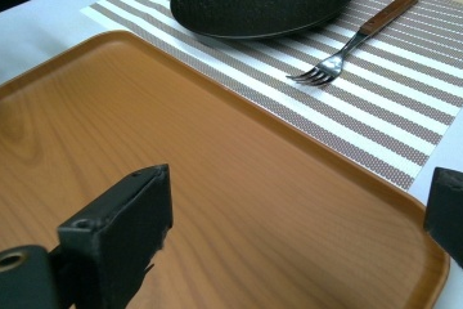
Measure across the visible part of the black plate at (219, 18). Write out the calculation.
Physical size ≈ 15.7 cm
Opposite edges: (175, 19), (329, 19)
Size in the image = 329 - 175 = 154 px
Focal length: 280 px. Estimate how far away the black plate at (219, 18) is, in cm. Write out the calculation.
Distance = focal length · physical size / size in the image = 280 · 15.7 / 154 = 28.5 cm
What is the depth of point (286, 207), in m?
0.177
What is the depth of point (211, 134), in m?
0.219
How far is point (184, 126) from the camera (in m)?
0.226
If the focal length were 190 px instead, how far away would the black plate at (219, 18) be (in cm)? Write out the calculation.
Distance = focal length · physical size / size in the image = 190 · 15.7 / 154 = 19.4 cm
